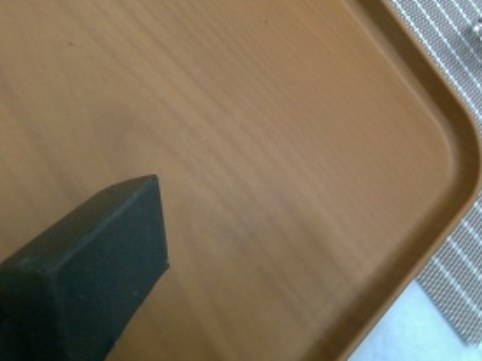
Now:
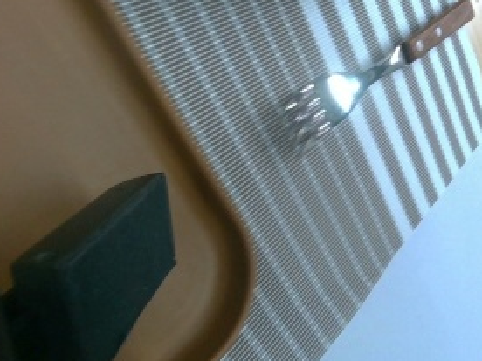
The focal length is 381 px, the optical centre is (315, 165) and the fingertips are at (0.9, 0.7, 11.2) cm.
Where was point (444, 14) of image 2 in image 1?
out of view
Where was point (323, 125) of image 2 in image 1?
out of view
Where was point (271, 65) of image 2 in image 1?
[450, 7]
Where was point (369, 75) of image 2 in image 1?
out of view
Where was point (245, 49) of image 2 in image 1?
out of view
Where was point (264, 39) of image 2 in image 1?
out of view
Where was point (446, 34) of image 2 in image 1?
out of view
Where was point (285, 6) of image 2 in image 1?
out of view
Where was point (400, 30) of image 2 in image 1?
out of view
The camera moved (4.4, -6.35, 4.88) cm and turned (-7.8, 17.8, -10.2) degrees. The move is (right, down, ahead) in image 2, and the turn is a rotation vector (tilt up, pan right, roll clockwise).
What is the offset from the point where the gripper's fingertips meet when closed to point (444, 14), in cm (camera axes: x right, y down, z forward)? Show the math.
In image 1: out of view, so can't triangulate
Depth ≈ 24.4 cm
Right of the camera = (x - centre x) * depth / focal length = (444 - 315) * 24.4 / 381 = 8.3 cm
Down from the camera = (y - centre y) * depth / focal length = (14 - 165) * 24.4 / 381 = -9.7 cm
Offset = (right, down, depth) - fingertips = (8.3, -9.7, 24.4) - (0.9, 0.7, 11.2) = (7.4, -10.4, 13.2) cm
Between the fingers? no
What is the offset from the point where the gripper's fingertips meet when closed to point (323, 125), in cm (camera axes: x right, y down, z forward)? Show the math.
In image 1: out of view, so can't triangulate
Depth ≈ 17.8 cm
Right of the camera = (x - centre x) * depth / focal length = (323 - 315) * 17.8 / 381 = 0.4 cm
Down from the camera = (y - centre y) * depth / focal length = (125 - 165) * 17.8 / 381 = -1.9 cm
Offset = (right, down, depth) - fingertips = (0.4, -1.9, 17.8) - (0.9, 0.7, 11.2) = (-0.5, -2.6, 6.6) cm
Between the fingers? no
